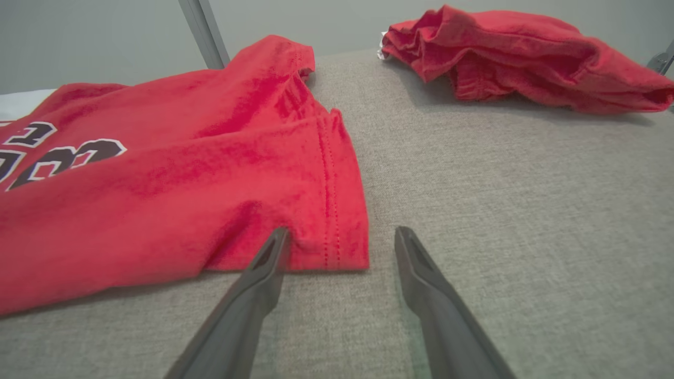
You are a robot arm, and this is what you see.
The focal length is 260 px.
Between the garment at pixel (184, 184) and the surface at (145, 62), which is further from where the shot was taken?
The surface at (145, 62)
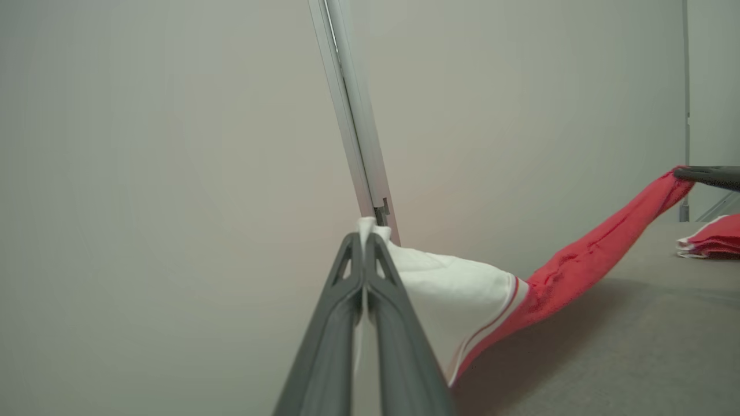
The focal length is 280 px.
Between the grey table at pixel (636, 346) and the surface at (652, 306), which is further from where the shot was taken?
The surface at (652, 306)
